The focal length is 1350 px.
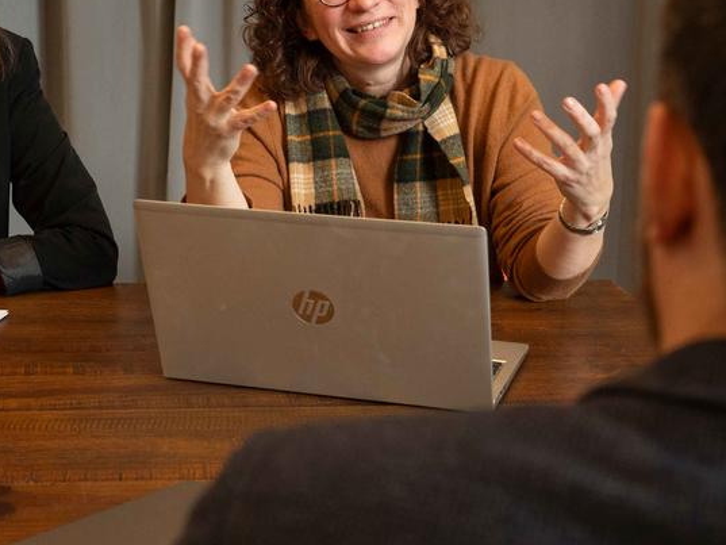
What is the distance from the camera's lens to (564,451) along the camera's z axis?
0.59 meters

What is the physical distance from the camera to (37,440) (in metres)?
1.30

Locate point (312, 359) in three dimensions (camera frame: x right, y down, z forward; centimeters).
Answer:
(-5, 9, 144)

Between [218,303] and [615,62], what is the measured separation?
2099 mm

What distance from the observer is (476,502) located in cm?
58

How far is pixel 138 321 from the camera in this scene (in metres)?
1.79

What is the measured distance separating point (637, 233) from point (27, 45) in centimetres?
190

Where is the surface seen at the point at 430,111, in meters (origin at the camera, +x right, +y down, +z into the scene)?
(0.11, -0.26, 2.21)

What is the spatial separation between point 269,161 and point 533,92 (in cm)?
46

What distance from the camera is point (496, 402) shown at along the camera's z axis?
1.44 m

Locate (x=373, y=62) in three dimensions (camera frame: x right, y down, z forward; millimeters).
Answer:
(18, -344, 2200)

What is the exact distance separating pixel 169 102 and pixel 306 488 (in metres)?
2.75

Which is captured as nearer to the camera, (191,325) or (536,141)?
(191,325)

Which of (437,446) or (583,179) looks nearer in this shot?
(437,446)

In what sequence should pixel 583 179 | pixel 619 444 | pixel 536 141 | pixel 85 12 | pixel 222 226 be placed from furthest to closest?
pixel 85 12, pixel 536 141, pixel 583 179, pixel 222 226, pixel 619 444

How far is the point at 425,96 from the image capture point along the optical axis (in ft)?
7.23

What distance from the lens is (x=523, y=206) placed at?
2.14 metres

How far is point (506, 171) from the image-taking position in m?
2.21

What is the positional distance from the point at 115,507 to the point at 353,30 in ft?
4.16

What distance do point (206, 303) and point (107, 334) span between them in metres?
0.30

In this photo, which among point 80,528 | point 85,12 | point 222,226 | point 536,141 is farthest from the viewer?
point 85,12

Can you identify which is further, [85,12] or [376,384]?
[85,12]

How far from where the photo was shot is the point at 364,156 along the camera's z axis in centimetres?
227
